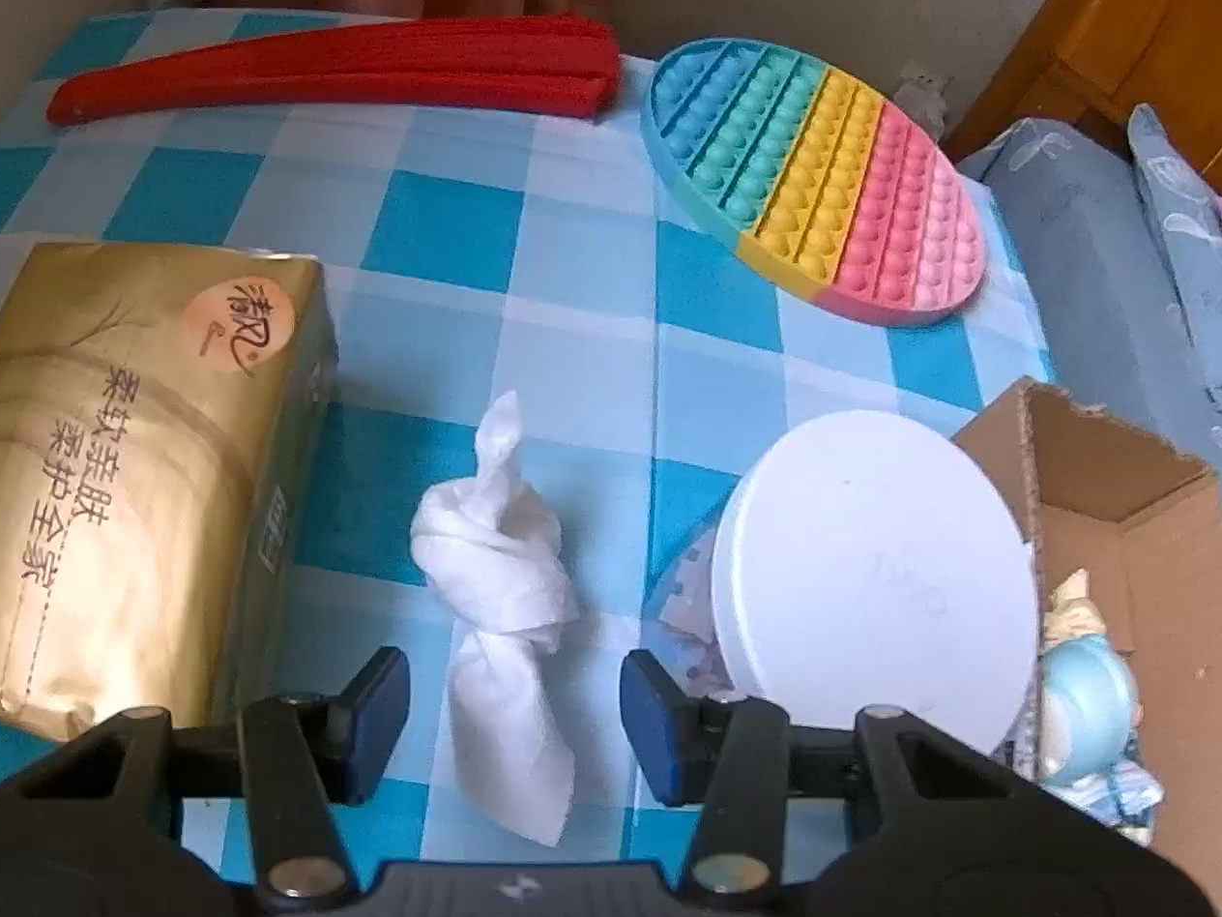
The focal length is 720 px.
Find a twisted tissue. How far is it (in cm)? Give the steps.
Pixel: (504, 609)
Edge pixels: (473, 473), (549, 847)
Span in pixels = √((549 - 473)² + (847 - 473)²) = 382 px
Real span ≈ 9.9 cm
Depth = focal length · real span / span in pixels = 720 · 9.9 / 382 = 18.7 cm
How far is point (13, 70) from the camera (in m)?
0.266
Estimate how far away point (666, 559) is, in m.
0.232
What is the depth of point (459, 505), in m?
0.194
